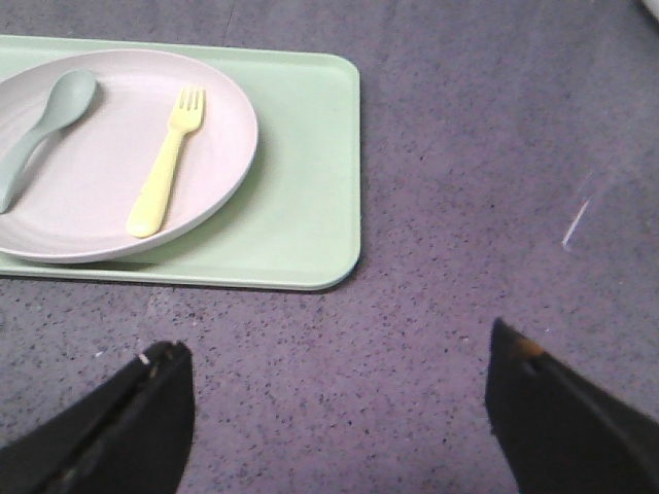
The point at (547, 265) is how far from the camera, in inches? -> Roughly 13.7 in from the viewpoint.
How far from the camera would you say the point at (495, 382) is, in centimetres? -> Somewhere near 11.0 cm.
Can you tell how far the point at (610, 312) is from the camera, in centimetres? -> 32.6 cm or so.
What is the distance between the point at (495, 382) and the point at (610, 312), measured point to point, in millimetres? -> About 261 mm, straight-line.
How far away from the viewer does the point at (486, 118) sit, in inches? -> It's roughly 17.5 in from the lens.
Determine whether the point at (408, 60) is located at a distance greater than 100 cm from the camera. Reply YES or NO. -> NO
